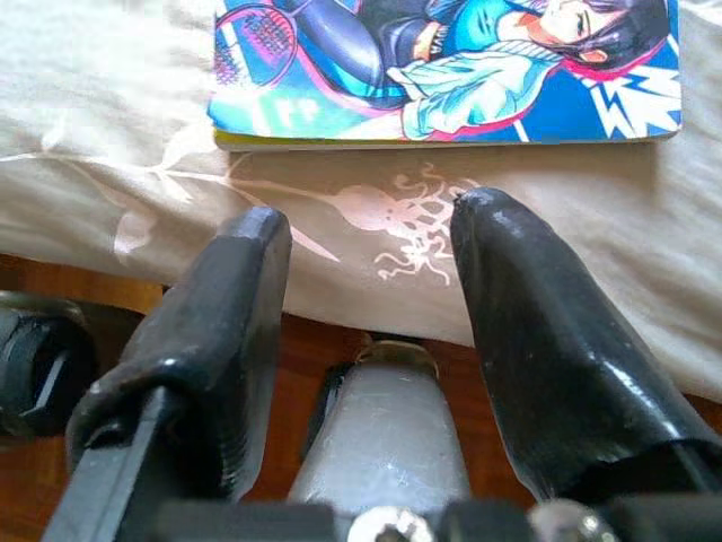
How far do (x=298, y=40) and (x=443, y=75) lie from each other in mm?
74

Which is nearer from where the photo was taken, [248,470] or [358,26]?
[248,470]

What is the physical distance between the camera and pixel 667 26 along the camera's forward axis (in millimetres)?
195

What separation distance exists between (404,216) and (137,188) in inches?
5.76

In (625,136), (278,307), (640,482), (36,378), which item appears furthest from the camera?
(36,378)

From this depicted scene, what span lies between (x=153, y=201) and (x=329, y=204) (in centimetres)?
9.9

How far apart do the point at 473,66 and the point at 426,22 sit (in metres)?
0.03

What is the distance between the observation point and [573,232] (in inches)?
8.21

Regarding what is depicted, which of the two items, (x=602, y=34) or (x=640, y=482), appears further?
(x=602, y=34)

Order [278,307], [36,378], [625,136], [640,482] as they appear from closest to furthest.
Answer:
1. [640,482]
2. [278,307]
3. [625,136]
4. [36,378]

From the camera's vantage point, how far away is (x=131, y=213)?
0.828ft

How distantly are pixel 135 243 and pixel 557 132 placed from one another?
235mm

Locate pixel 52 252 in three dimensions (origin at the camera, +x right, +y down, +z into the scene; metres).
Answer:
(-0.193, -0.009, 0.285)

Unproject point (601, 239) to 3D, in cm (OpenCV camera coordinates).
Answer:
(11.6, -1.3, 20.8)

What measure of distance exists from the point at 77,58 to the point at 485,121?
0.713 ft

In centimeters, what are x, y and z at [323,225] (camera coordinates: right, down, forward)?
(-1.7, -2.1, 22.9)

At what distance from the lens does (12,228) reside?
27.6cm

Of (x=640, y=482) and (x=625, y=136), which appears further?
(x=625, y=136)

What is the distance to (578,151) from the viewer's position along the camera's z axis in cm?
20.6

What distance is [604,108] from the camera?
20.0 cm

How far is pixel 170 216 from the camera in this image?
0.809 ft

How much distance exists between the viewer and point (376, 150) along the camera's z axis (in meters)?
0.22

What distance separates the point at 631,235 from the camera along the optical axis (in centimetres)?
20.6
